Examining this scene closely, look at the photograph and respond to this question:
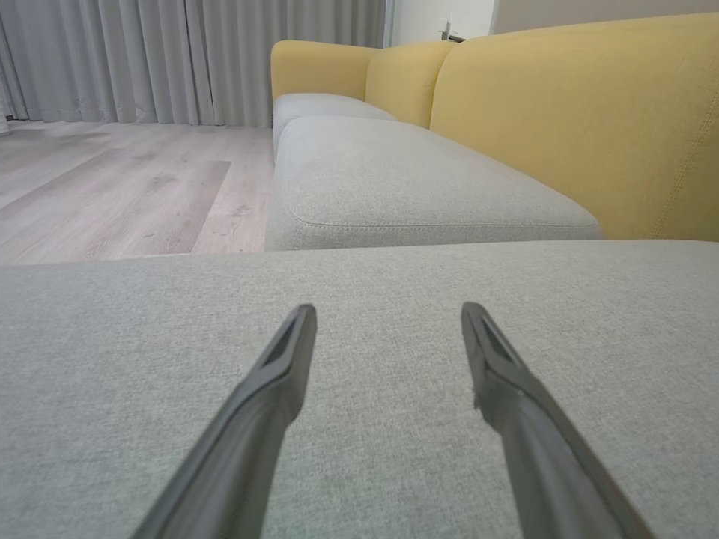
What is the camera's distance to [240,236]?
124.9 centimetres

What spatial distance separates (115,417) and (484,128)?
3.782ft

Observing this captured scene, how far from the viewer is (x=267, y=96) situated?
10.710 feet

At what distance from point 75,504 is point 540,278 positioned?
295mm

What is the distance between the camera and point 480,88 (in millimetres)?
1118

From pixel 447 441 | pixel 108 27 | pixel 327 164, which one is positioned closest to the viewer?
pixel 447 441

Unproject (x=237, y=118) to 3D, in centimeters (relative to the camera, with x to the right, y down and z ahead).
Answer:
(-106.0, -131.6, 329.9)

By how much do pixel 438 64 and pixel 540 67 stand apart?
69.8 centimetres

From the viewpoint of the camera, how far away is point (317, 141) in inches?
33.97

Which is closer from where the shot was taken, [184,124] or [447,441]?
[447,441]

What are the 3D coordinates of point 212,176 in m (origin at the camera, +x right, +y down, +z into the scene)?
(-0.718, -0.458, 1.859)

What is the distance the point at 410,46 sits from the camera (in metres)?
1.821

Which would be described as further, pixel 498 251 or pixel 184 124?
pixel 184 124

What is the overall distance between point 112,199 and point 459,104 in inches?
53.97

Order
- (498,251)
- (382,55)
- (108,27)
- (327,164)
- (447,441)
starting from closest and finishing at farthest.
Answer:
(447,441)
(498,251)
(327,164)
(382,55)
(108,27)

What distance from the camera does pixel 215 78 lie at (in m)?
3.135

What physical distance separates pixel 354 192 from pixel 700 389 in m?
0.463

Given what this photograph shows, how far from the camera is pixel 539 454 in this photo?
0.194 ft

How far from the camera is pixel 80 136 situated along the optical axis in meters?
2.560

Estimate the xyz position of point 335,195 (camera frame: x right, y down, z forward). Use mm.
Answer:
(-35, -111, 552)

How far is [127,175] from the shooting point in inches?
70.29

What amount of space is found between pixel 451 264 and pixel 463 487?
0.658 feet

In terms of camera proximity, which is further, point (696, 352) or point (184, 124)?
point (184, 124)
